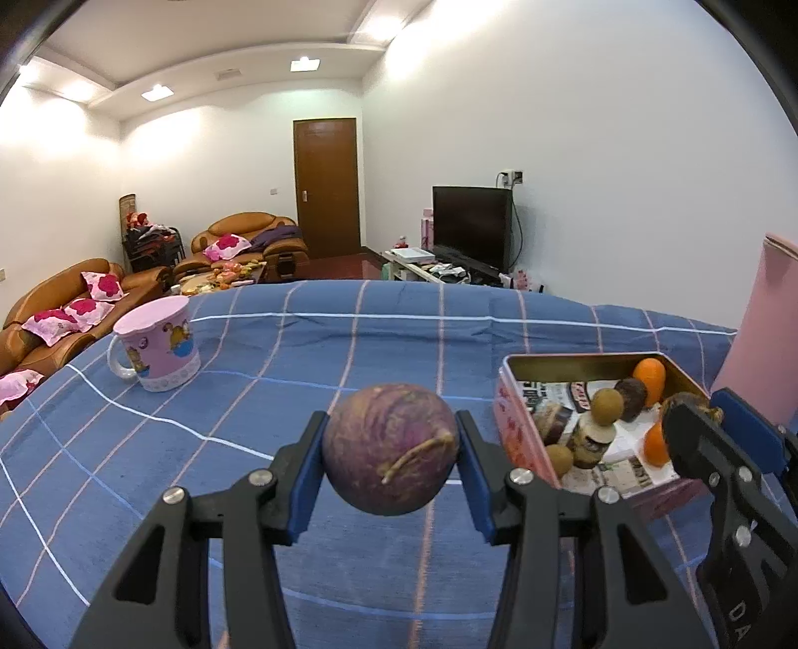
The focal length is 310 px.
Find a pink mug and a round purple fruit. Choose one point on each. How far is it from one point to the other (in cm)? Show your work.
Pink mug: pixel (159, 349), depth ≈ 25.5 cm
Round purple fruit: pixel (389, 449), depth ≈ 8.2 cm
Offset across the image ≈ 24.3 cm
Depth offset = 25.5 − 8.2 = 17.3 cm
Distance = √(offset across the image² + depth offset²) = √(24.3² + 17.3²) = 29.8 cm
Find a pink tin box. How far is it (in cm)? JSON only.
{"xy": [524, 440], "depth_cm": 17.1}
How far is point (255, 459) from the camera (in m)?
0.200
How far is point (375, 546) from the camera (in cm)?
14.4
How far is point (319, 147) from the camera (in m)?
3.566
